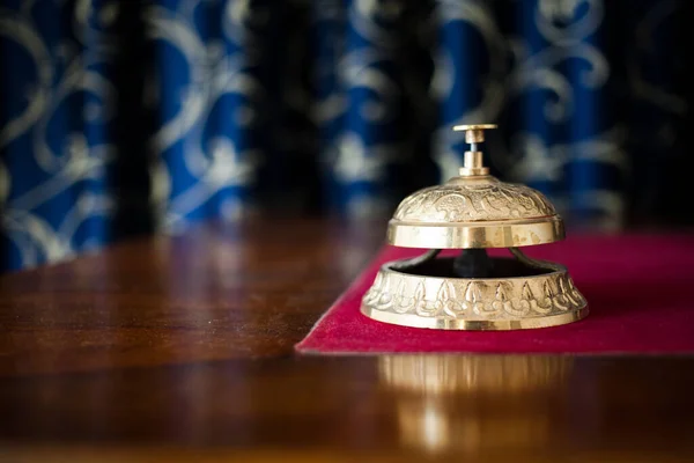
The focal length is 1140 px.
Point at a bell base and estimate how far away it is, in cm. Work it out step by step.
Pixel: (474, 322)
Edges: (361, 310), (583, 317)
Span in the image = √((583 − 361)² + (317 − 310)²) = 222 px
Physical span ≈ 8.4 cm
Depth = focal length × physical span ÷ span in the image = 1140 × 8.4 ÷ 222 = 43.1 cm
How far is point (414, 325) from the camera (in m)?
0.436
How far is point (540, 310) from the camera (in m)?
0.433
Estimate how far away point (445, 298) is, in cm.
43.5
